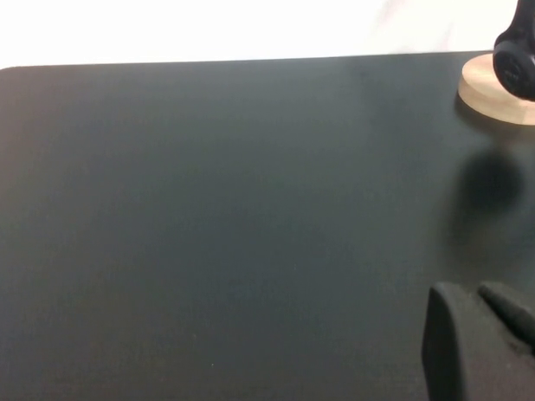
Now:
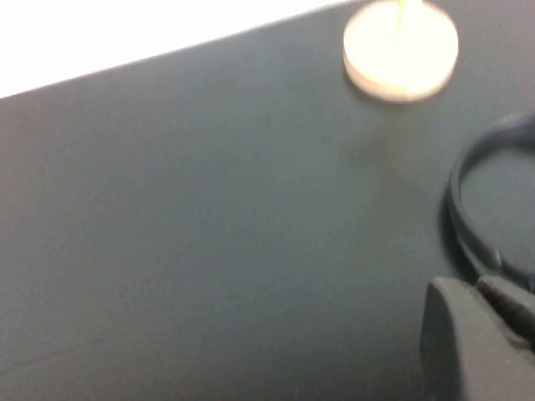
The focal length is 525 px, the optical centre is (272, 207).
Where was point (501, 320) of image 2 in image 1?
on the gripper
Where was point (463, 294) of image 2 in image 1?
on the gripper
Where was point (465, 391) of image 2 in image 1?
on the gripper
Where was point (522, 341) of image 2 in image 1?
on the gripper
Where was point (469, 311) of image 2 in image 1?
on the gripper
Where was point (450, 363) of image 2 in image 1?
on the gripper
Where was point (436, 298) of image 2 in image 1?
on the gripper
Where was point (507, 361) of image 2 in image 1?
on the gripper
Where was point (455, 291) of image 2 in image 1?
on the gripper
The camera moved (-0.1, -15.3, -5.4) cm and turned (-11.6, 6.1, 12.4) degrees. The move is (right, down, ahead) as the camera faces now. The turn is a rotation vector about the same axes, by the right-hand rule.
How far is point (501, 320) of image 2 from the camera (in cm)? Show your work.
Match in image 1: it moves with the camera, so can't triangulate
Depth: about 9.8 cm
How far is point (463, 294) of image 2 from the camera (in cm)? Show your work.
Match in image 1: it moves with the camera, so can't triangulate
Depth: about 10.8 cm
